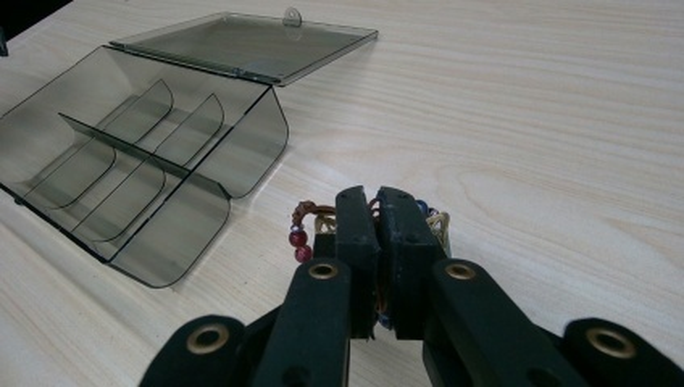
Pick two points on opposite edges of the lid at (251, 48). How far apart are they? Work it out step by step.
Actual size ≈ 16.2 cm
Opposite edges: (151, 56), (369, 40)
Size in the image = √((369 − 151)² + (56 − 40)²) = 219 px
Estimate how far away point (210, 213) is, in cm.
18.9
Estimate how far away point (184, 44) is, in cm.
34.5
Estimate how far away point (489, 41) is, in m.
0.26
